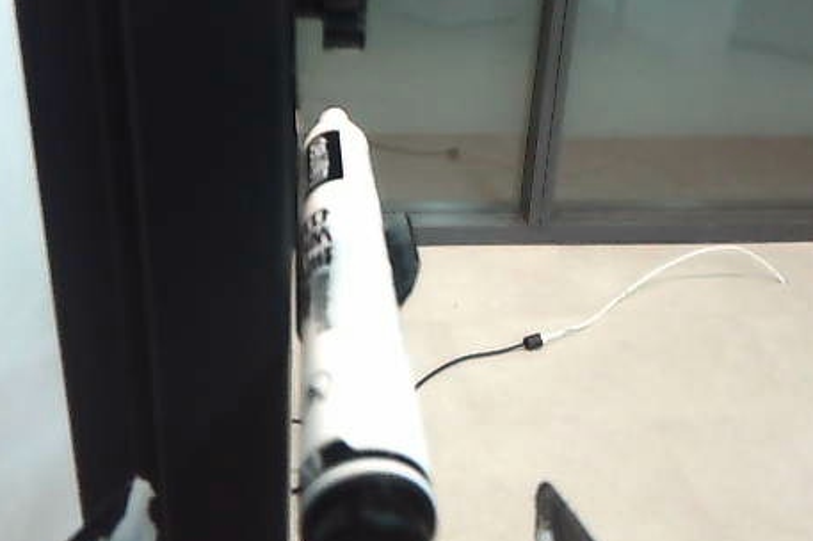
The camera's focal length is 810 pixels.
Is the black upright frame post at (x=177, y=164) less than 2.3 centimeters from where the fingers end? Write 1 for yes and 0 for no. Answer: 0
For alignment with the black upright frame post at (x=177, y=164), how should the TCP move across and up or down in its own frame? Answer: Left by 2.5 centimeters, up by 2.5 centimeters.
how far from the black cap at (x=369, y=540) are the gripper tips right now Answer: 1.1 centimeters.
